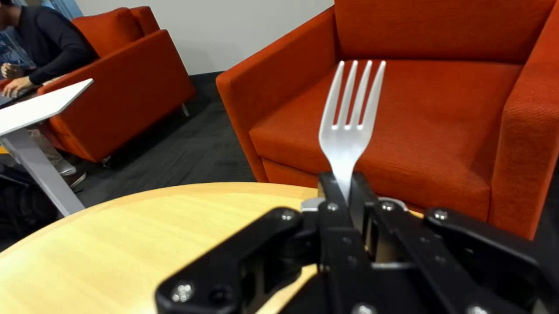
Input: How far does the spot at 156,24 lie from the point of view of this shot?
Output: Around 6.9 feet.
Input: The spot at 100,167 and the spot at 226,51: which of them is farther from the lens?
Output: The spot at 226,51.
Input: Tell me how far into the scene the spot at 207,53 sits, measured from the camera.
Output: Around 8.9 feet.
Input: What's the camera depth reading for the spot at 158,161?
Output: Around 6.4 feet.
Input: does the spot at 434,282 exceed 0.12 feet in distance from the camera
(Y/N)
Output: Y.
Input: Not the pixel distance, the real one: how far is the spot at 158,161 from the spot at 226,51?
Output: Around 3.8 feet.
